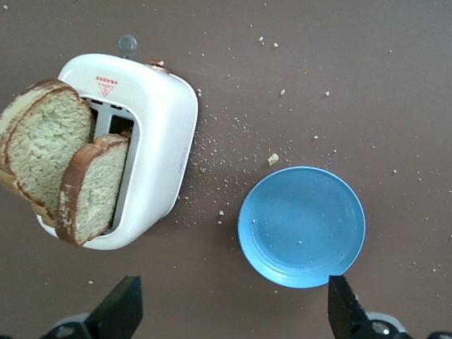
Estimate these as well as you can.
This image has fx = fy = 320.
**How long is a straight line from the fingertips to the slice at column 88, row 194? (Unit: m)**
0.199 meters

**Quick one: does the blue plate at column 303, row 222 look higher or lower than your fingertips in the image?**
higher

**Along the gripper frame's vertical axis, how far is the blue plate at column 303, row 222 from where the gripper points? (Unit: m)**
down: 0.063 meters

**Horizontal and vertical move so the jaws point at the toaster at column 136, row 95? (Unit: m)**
left: 0.118 meters, up: 0.118 meters

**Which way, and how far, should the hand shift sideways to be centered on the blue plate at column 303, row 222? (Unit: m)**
right: 0.085 meters

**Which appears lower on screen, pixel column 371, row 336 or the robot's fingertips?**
pixel column 371, row 336

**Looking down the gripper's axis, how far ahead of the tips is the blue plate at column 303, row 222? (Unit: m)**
0.338 meters

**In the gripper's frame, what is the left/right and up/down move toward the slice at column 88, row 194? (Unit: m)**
left: 0.147 meters, up: 0.022 meters

